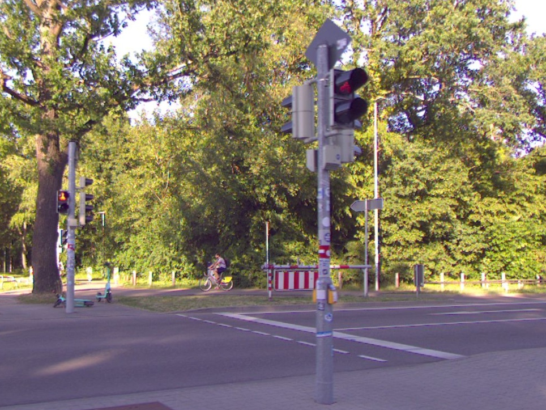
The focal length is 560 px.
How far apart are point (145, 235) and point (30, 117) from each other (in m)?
21.9

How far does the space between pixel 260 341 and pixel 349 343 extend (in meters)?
1.43

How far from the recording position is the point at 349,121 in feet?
18.6

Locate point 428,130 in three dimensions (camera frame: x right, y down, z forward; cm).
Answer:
(1103, -516, 4389)

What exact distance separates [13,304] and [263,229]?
18.4m

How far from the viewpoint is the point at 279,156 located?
2700 centimetres

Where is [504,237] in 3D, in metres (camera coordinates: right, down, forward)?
(14.22, 2.04, 38.21)

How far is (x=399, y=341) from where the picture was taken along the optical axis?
32.9ft

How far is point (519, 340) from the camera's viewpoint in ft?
35.7

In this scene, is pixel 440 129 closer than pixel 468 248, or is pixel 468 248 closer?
pixel 468 248

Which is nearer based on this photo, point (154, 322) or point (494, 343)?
point (494, 343)

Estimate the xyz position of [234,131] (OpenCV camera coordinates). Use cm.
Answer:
(-225, -399, 3213)

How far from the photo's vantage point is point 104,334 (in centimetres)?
932

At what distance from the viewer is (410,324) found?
41.2ft

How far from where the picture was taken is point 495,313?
15722 millimetres

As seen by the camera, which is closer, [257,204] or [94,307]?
[94,307]

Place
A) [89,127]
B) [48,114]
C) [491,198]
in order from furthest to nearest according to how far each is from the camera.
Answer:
[491,198] → [89,127] → [48,114]

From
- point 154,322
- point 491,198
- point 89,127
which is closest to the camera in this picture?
point 154,322

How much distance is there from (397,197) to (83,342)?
2819 cm

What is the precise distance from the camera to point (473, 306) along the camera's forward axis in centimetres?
1807

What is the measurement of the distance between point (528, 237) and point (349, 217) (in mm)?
11893

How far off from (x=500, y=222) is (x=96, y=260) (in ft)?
104

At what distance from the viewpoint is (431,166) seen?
127ft
